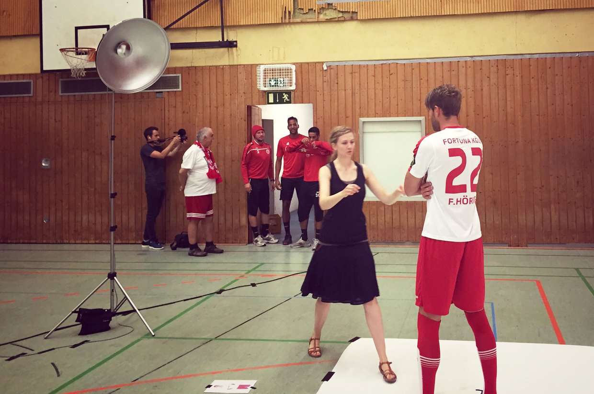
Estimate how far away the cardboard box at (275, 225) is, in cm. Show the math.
Opposite edges: (275, 213), (275, 234)
True size ~ 39.3 cm
Size in pixels = 234 - 213 = 21 px
Focal length ~ 570 px
Depth = focal length * true size / size in pixels = 570 * 39.3 / 21 = 1066.7 cm
